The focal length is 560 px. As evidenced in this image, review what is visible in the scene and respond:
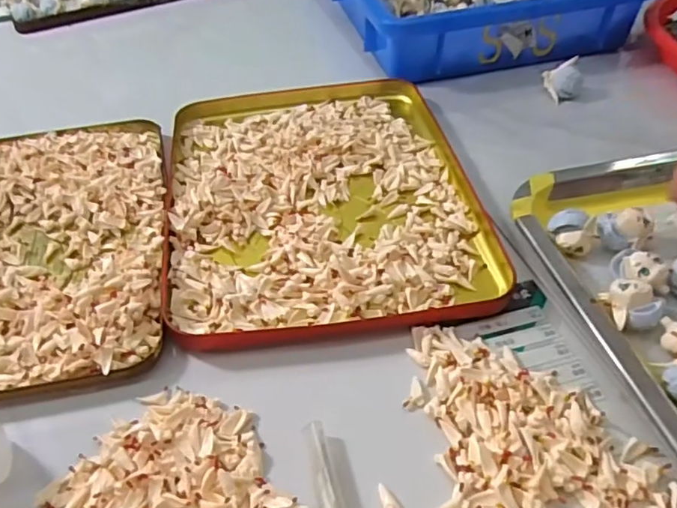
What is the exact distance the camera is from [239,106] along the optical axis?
48.1 centimetres

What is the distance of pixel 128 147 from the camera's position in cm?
41.9

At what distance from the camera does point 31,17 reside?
598 mm

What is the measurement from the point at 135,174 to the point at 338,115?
0.169 m

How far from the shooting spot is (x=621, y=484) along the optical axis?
9.91 inches

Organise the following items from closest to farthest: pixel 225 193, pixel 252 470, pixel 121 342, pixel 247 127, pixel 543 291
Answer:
pixel 252 470, pixel 121 342, pixel 543 291, pixel 225 193, pixel 247 127

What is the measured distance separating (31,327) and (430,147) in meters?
0.296

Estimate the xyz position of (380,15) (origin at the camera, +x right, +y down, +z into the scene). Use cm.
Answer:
(3.3, -19.6, 47.3)

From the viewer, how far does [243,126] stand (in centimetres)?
45.4

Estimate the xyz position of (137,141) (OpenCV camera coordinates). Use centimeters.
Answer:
(-15.7, -8.7, 42.9)

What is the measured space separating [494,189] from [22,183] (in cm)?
33.5

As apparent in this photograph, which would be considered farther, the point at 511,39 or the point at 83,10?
the point at 83,10

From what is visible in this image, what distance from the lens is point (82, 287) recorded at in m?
0.316

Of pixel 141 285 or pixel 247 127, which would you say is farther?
pixel 247 127

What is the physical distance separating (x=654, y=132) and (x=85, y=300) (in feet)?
1.340

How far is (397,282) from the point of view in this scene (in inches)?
12.85

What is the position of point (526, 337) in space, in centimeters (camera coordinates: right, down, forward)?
(10.0, 4.5, 31.4)

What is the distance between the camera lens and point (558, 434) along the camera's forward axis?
263 mm

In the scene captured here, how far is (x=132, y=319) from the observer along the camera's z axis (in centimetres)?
30.0

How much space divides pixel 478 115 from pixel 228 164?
8.10 inches

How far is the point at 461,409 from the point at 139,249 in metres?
0.211

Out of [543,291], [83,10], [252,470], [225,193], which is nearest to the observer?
[252,470]
